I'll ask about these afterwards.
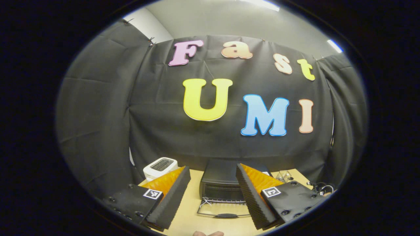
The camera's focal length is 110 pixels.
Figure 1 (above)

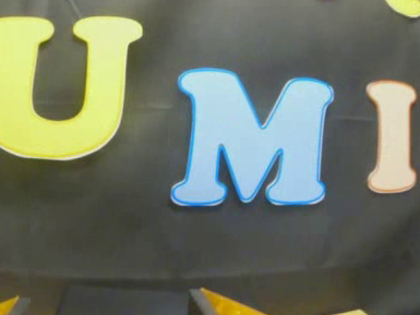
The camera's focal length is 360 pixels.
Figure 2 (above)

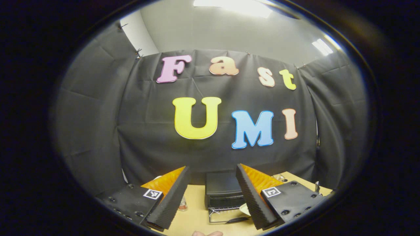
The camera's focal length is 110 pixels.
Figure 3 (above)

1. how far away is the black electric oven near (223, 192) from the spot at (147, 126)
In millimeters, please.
About 697 millimetres
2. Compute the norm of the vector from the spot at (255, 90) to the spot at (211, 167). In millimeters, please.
About 770 millimetres
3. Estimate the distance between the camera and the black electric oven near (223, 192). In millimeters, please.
About 369 millimetres
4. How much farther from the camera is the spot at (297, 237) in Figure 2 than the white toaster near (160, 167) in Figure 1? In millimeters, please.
297 millimetres
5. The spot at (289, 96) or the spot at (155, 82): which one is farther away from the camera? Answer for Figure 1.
The spot at (155, 82)
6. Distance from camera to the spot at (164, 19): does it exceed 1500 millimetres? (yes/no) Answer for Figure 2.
No
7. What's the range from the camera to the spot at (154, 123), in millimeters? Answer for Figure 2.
About 690 millimetres
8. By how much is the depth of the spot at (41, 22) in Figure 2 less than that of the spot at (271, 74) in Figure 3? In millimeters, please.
183 millimetres
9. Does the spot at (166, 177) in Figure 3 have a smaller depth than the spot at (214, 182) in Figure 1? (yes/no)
Yes
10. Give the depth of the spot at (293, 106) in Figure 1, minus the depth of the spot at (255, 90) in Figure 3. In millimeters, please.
-168 millimetres
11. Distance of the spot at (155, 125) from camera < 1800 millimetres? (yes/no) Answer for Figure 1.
Yes
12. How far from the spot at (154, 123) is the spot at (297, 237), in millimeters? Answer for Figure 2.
About 439 millimetres
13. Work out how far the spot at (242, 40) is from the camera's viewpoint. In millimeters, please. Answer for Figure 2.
About 725 millimetres
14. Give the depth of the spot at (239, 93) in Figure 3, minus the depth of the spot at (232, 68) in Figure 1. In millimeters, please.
104 millimetres
